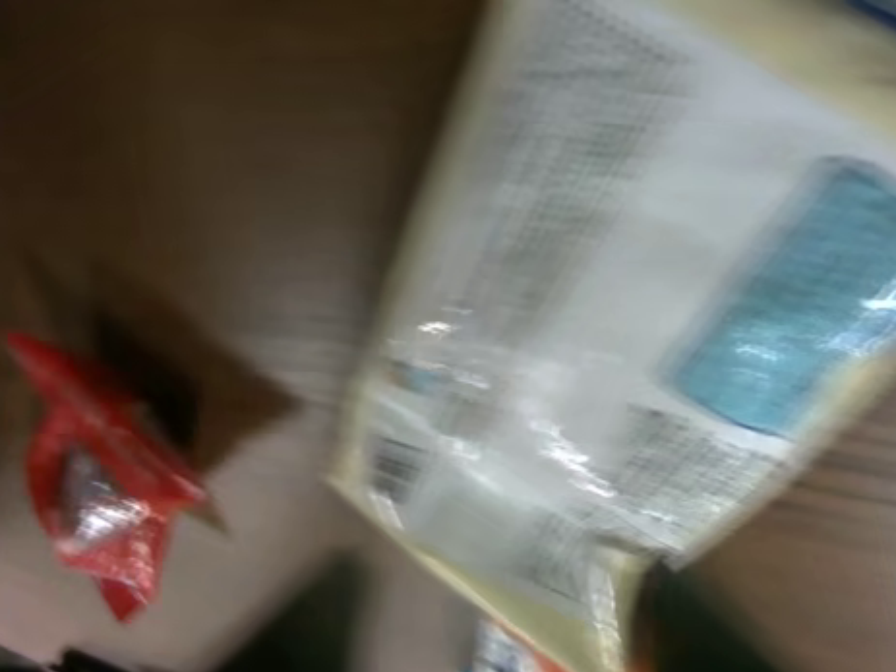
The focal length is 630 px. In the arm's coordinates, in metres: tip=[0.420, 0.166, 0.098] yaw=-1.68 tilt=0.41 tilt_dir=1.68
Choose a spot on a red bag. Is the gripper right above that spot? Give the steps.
Red bag: at (113, 483)
Going straight down, the gripper lands at: (615, 356)
Offset right in the image: about -0.207 m
Offset up in the image: about -0.106 m
Image right, in the arm's axes = (cos(yaw), sin(yaw)) = (cos(-1.68), sin(-1.68)) = (-0.109, -0.994)
Image up, in the arm's axes = (-sin(yaw), cos(yaw)) = (0.994, -0.109)
Move = offset right * image right + offset up * image up = -0.207 * (-0.109, -0.994) + (-0.106) * (0.994, -0.109) = (-0.083, 0.217) m
Goal = tip + move = (0.420, 0.166) + (-0.083, 0.217) = (0.337, 0.383) m
Distance to move = sqrt((-0.083)^2 + 0.217^2) = 0.232 m
Lined up (within 0.02 m)? 0.232 >= 0.02, so no
